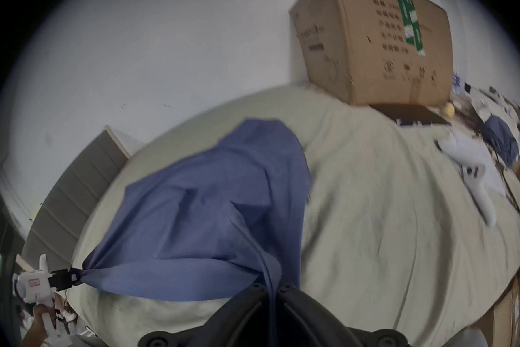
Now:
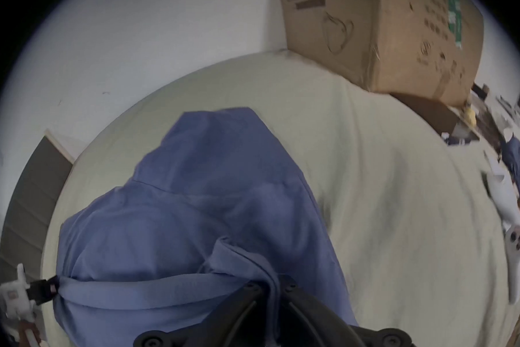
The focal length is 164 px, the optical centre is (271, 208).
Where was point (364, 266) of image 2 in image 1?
[317, 165]
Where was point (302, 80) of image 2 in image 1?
[309, 103]
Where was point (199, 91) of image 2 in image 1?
[245, 109]
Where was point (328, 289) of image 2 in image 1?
[297, 168]
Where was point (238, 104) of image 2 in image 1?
[270, 117]
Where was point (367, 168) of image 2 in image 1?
[328, 137]
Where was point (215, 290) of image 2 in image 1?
[249, 175]
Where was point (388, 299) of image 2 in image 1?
[329, 177]
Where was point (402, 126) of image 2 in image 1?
[363, 120]
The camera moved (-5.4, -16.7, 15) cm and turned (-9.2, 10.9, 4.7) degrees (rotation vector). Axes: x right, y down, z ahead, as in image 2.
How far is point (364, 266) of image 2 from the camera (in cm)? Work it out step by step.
Match in image 1: (317, 165)
Lens distortion: too large to triangulate
Depth by eye ≈ 11.3 cm
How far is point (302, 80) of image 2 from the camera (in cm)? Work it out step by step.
Match in image 1: (309, 103)
Lens distortion: too large to triangulate
Depth by eye ≈ 28.1 cm
